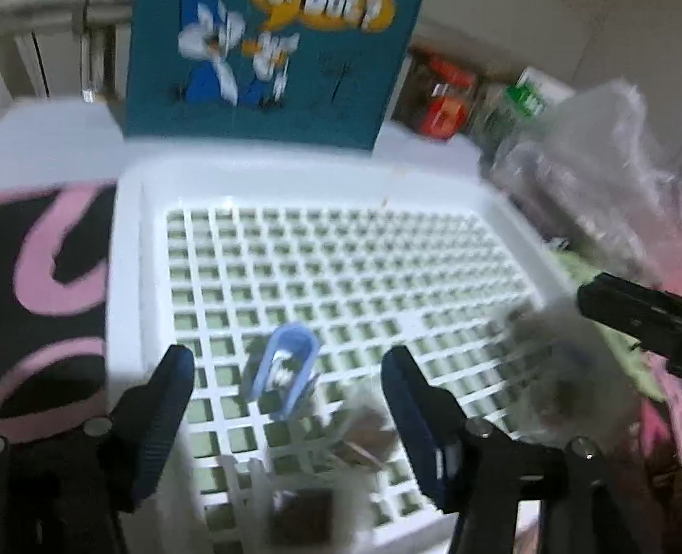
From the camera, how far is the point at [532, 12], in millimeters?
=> Approx. 1450 millimeters.
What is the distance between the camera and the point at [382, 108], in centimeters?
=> Approx. 36.6 centimeters.
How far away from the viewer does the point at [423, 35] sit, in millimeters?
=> Approx. 420 millimeters.
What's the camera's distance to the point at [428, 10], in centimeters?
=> Approx. 136.2 centimeters.
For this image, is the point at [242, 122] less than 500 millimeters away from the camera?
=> Yes.
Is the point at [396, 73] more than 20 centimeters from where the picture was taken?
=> Yes.
